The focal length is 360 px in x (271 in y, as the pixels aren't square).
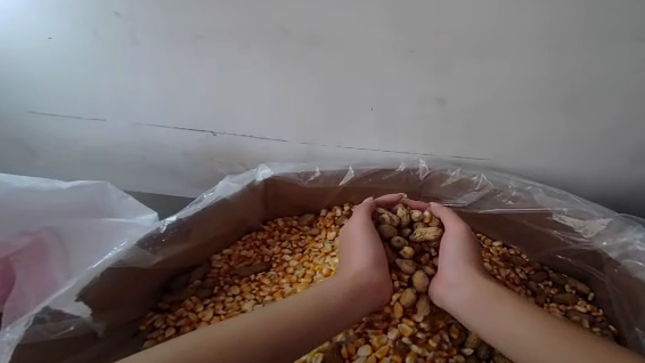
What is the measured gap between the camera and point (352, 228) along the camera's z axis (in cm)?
31.6

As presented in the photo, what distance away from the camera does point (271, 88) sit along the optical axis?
0.407 metres

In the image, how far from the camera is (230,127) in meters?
0.490

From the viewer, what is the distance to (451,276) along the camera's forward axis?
0.283 meters

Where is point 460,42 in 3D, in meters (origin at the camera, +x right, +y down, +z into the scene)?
(0.130, -0.175, 0.304)

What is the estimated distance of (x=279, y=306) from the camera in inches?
10.46

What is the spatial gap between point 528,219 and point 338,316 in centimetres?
25.0

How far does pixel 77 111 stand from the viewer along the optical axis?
20.54 inches

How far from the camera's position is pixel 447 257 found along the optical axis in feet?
0.963

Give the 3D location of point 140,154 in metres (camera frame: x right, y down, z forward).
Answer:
(-0.253, -0.057, 0.573)

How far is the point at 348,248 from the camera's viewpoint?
308mm

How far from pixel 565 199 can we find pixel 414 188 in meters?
0.170

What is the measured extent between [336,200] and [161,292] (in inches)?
8.08

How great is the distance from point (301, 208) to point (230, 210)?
95 mm

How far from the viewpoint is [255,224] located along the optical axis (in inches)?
18.06

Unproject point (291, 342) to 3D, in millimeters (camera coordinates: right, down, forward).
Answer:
(-16, 133, 261)
